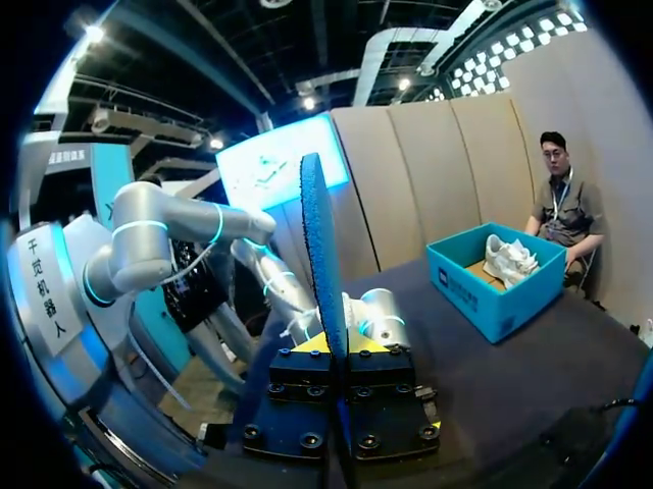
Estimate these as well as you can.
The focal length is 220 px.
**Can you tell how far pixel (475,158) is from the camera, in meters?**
1.943 m from the camera.

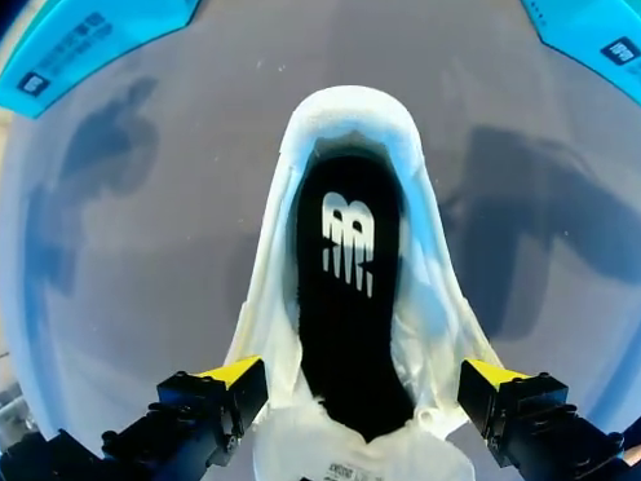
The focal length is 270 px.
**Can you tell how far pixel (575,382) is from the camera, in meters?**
0.178 m from the camera.

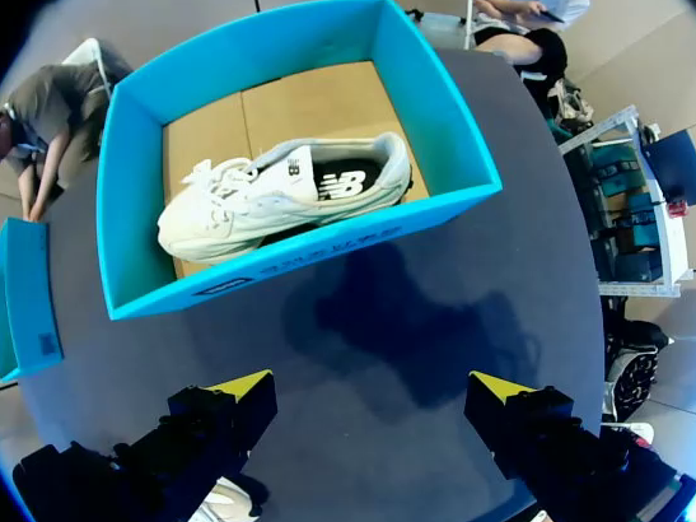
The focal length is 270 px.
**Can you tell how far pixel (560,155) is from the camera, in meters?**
0.364 m from the camera.

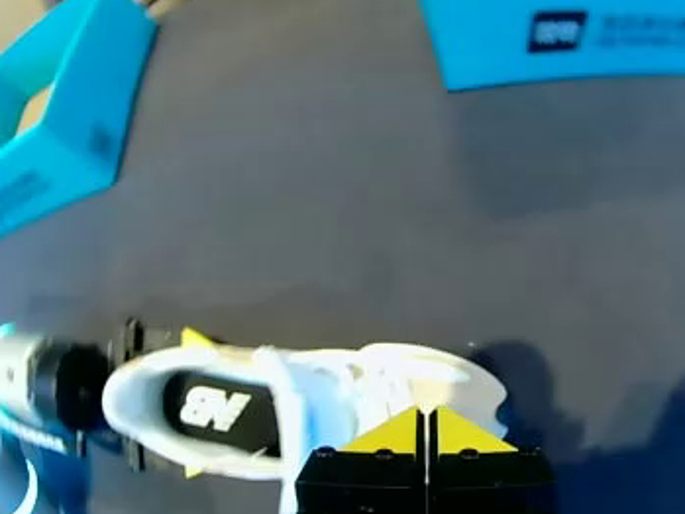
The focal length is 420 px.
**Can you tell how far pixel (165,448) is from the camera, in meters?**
0.260 m from the camera.

